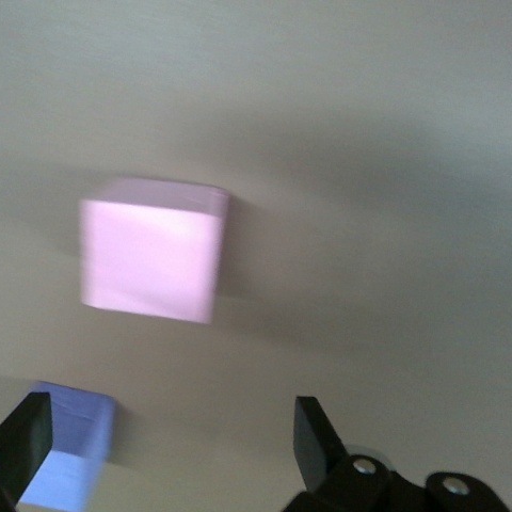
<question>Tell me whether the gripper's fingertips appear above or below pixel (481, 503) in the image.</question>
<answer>above</answer>
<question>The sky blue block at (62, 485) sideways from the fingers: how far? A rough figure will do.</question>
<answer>left 0.08 meters</answer>
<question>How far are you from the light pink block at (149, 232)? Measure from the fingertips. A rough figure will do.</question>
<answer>0.09 meters</answer>
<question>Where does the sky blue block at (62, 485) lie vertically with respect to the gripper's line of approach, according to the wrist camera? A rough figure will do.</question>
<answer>down 0.10 meters</answer>
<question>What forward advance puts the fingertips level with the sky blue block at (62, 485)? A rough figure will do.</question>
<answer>0.11 meters</answer>
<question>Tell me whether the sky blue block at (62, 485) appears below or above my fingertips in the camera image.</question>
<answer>below</answer>
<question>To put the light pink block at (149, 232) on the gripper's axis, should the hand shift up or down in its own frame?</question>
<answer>up</answer>
